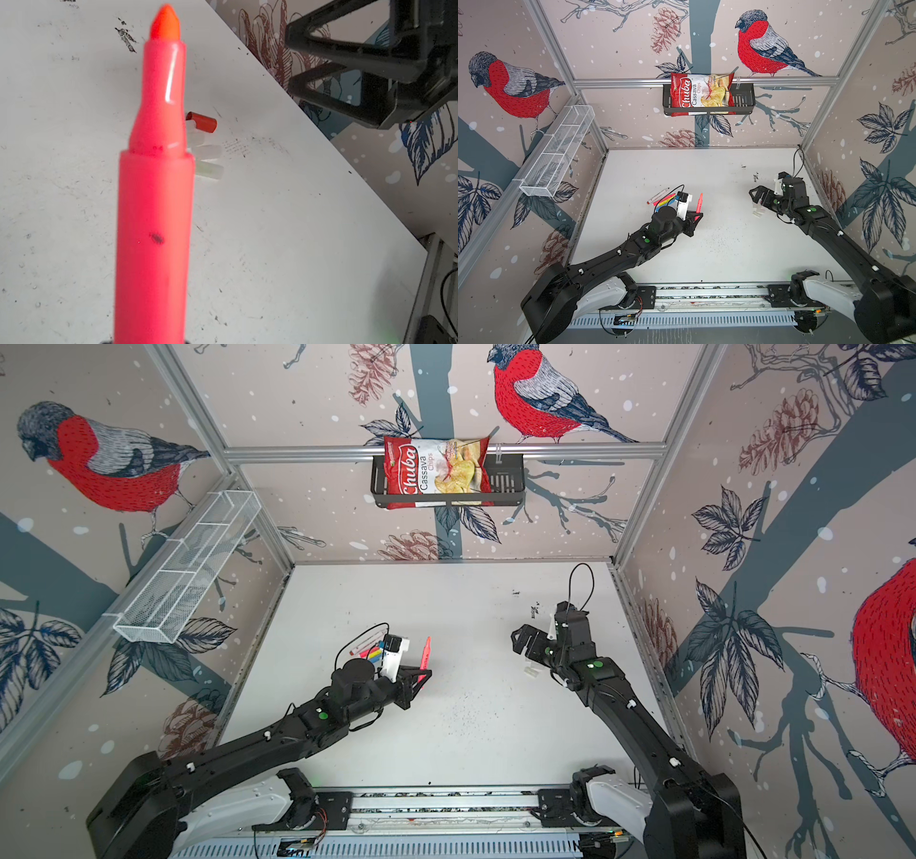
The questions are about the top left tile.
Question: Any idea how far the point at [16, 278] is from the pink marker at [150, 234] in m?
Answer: 0.212 m or so.

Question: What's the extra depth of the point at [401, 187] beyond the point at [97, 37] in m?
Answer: By about 0.283 m.

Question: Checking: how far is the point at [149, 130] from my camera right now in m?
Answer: Around 0.061 m.

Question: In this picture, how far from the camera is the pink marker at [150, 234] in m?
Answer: That's 0.060 m.

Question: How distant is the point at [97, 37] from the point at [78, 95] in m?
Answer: The distance is about 0.115 m.

